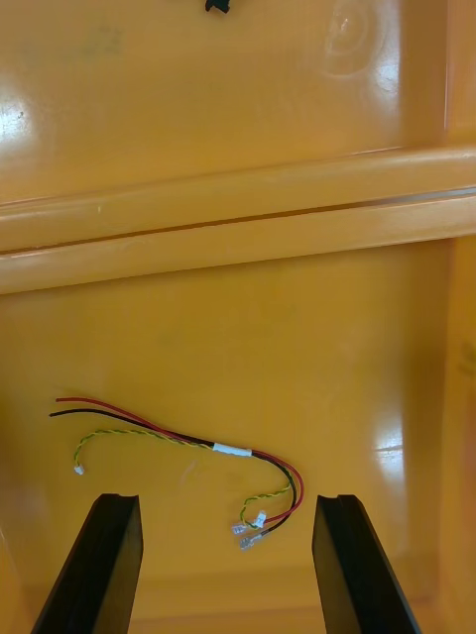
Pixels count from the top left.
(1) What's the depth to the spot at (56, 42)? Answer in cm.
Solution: 18.3 cm
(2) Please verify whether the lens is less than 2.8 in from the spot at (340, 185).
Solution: Nope
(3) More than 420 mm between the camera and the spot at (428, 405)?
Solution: Nope
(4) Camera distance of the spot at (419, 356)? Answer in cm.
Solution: 22.9 cm
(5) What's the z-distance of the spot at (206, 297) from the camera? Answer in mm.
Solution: 219 mm
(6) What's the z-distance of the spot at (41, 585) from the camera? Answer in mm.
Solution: 286 mm
